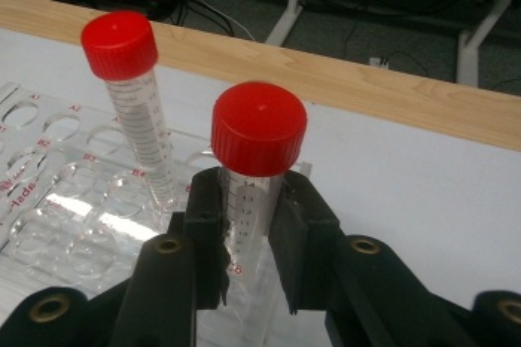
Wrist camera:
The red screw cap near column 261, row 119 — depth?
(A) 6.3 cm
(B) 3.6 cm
(A) 6.3 cm
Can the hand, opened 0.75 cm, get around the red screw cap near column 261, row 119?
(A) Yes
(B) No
(B) No
